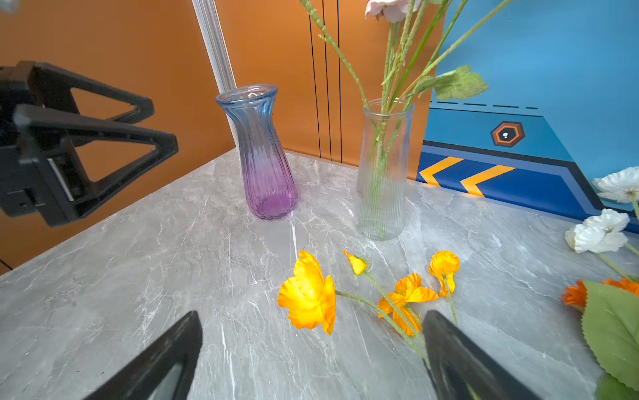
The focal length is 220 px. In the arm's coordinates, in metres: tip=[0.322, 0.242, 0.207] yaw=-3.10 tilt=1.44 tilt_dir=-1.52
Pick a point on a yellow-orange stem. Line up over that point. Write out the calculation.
Yellow-orange stem: at (392, 304)
Spot straight below the gripper: below the picture
Error right in the picture ≈ 0.081 m
Error up in the picture ≈ 0.102 m
Picture right, in the arm's axes = (cos(yaw), sin(yaw)) = (cos(-3.10), sin(-3.10)) = (-0.999, -0.042)
Picture up, in the arm's axes = (-sin(yaw), cos(yaw)) = (0.042, -0.999)
Move = error right × picture right + error up × picture up = 0.081 × (-0.999, -0.042) + 0.102 × (0.042, -0.999) = (-0.077, -0.105) m
Goal = tip + move = (0.322, 0.242) + (-0.077, -0.105) = (0.245, 0.137) m
Distance to move = √((-0.077)² + (-0.105)²) = 0.130 m
Already lined up (within 0.02 m)? 0.130 ≥ 0.02, so no
